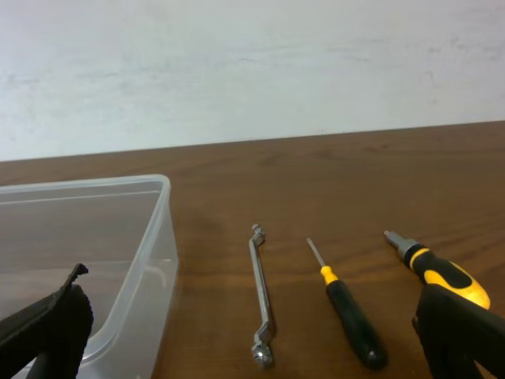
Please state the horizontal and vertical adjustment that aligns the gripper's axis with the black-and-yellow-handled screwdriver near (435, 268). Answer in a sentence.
Go 155mm right and 110mm down.

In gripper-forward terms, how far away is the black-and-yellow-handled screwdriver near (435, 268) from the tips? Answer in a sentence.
I'd say 162mm.

